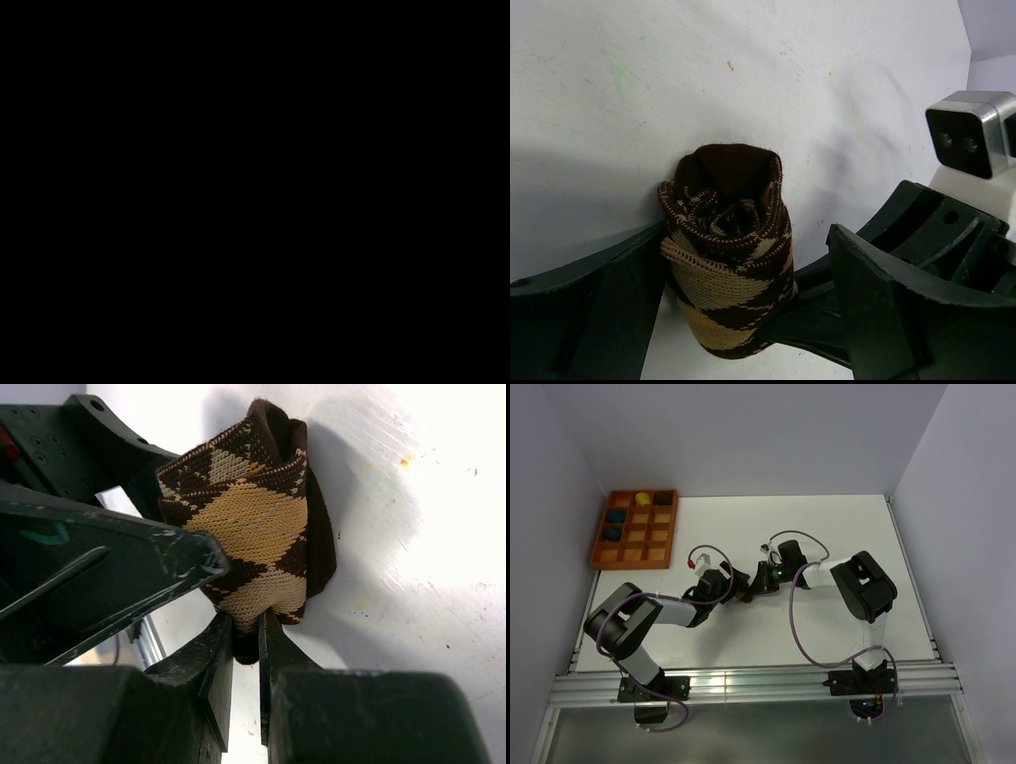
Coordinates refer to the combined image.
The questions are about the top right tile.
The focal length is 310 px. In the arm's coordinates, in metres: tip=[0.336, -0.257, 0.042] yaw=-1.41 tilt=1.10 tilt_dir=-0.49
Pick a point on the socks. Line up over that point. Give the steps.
Socks: at (726, 261)
Where the gripper would land: (749, 228)
Gap right in the image ≈ -0.025 m
Gap up in the image ≈ -0.008 m
Image right, in the arm's axes = (cos(yaw), sin(yaw)) = (cos(-1.41), sin(-1.41)) = (0.160, -0.987)
Image up, in the arm's axes = (-sin(yaw), cos(yaw)) = (0.987, 0.160)
Move = gap right * image right + gap up * image up = -0.025 * (0.160, -0.987) + (-0.008) * (0.987, 0.160) = (-0.012, 0.023) m
New position = tip + move = (0.336, -0.257) + (-0.012, 0.023) = (0.324, -0.234) m
Distance to move = sqrt((-0.012)^2 + 0.023^2) = 0.026 m
Lined up before the move (within 0.02 m)? 0.026 >= 0.02, so no
